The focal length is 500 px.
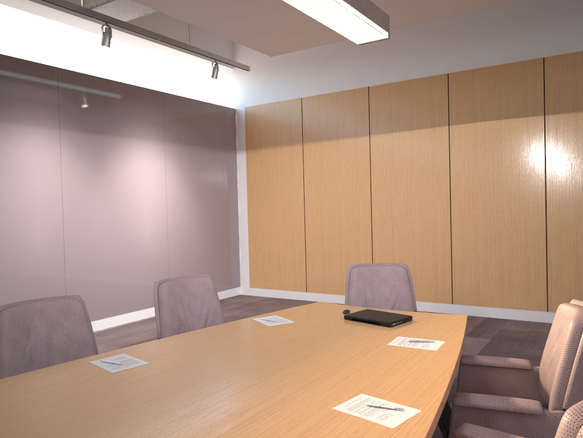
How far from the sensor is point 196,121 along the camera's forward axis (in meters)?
7.49

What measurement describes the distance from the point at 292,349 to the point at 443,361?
0.67m

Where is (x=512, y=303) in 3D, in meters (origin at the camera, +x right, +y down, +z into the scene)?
(2.64, 1.01, 6.03)

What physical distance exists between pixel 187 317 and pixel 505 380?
195cm

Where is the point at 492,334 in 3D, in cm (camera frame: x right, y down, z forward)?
(215, 123, 539)

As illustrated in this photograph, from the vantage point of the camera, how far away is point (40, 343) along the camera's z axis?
8.54 ft

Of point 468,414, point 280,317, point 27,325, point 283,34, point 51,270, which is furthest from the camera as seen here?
point 51,270

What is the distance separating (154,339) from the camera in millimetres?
5570

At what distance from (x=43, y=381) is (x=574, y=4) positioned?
623 centimetres

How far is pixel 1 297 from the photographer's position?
201 inches

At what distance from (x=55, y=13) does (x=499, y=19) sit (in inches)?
204

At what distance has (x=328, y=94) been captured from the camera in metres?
7.29

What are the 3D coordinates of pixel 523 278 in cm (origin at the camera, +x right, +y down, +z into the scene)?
(274, 70, 595)

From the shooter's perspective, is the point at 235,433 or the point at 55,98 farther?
the point at 55,98

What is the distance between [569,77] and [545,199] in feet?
4.53

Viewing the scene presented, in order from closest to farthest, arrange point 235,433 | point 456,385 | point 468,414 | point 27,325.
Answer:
point 235,433 < point 468,414 < point 27,325 < point 456,385

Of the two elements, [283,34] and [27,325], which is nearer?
[27,325]

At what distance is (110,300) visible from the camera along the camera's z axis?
20.3 ft

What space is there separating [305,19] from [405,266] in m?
2.38

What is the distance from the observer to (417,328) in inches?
106

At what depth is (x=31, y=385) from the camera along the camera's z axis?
1938mm

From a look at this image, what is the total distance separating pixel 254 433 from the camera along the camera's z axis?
1479mm

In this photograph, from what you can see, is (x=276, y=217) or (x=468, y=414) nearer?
(x=468, y=414)
